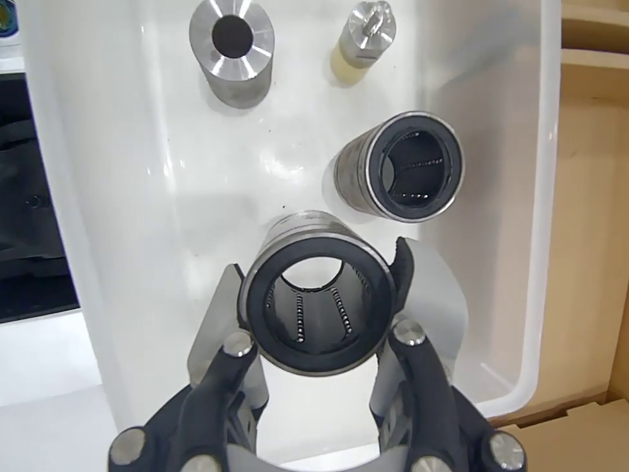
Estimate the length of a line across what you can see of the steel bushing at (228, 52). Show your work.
Real size ≈ 3.8 cm
Opposite edges: (200, 66), (273, 31)
Size in the image = √((273 − 200)² + (66 − 31)²) = 81 px
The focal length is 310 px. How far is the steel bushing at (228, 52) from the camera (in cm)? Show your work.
Distance = focal length × real size ÷ size in the image = 310 × 3.8 ÷ 81 = 14.5 cm
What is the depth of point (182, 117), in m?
0.187
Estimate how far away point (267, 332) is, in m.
0.102
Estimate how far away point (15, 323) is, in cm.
40.4
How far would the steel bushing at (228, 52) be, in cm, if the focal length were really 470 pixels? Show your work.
Distance = focal length × real size ÷ size in the image = 470 × 3.8 ÷ 81 = 22.0 cm
